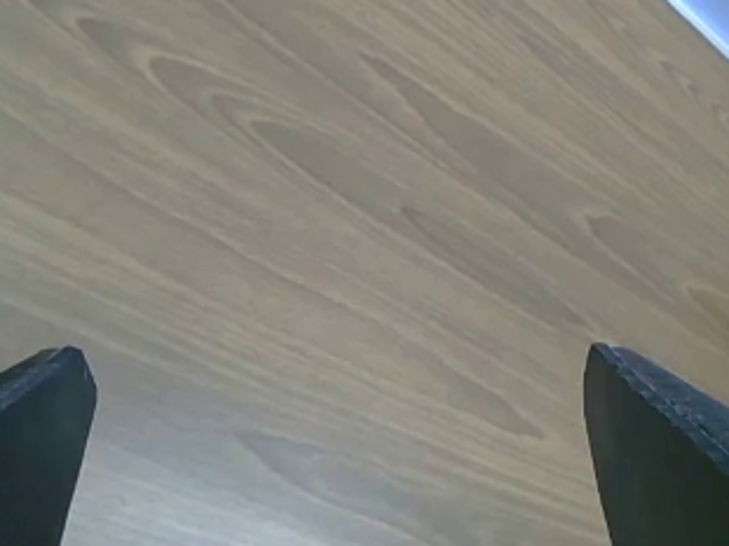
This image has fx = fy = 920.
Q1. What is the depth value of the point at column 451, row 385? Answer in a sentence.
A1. Along the camera's viewing axis, the point at column 451, row 385 is 48.3 centimeters out.

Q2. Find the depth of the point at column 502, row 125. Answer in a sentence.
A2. Relative to the camera, the point at column 502, row 125 sits at a depth of 55.8 centimeters.

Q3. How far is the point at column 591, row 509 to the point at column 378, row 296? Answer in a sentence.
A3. The segment joining the point at column 591, row 509 and the point at column 378, row 296 has a length of 18.4 centimeters.

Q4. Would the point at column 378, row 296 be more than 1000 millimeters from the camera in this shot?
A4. nope

